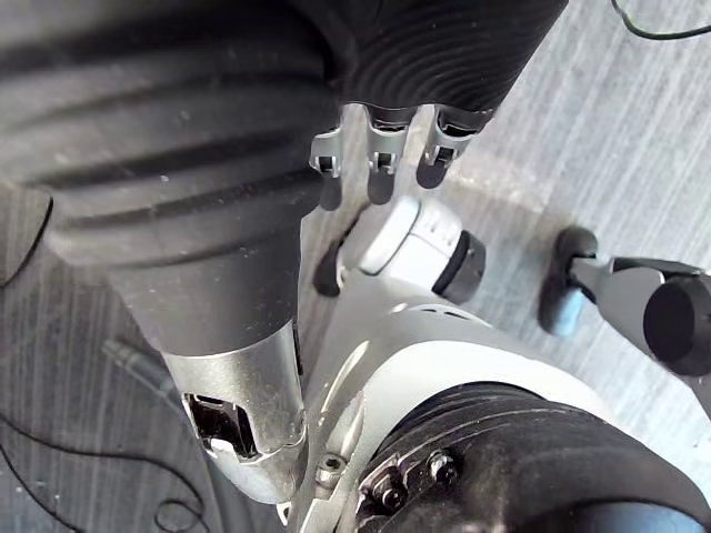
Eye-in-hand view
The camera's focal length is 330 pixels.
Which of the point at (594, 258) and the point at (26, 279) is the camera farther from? the point at (26, 279)
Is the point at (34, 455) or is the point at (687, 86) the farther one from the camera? the point at (34, 455)
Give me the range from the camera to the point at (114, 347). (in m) 0.655 m
